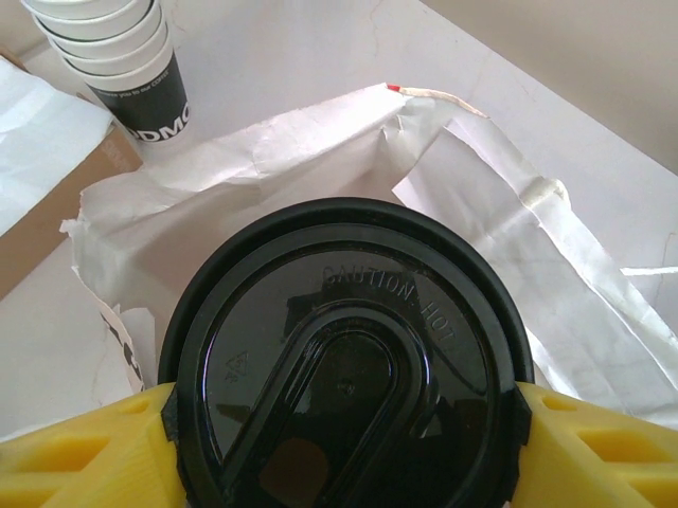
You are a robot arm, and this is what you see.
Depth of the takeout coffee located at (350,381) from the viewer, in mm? 88 millimeters
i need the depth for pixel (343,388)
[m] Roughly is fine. 0.09 meters
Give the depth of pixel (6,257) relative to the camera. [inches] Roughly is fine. 13 inches
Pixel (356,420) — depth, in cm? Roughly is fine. 9 centimeters
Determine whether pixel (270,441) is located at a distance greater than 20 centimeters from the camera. no
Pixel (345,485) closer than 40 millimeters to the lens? no
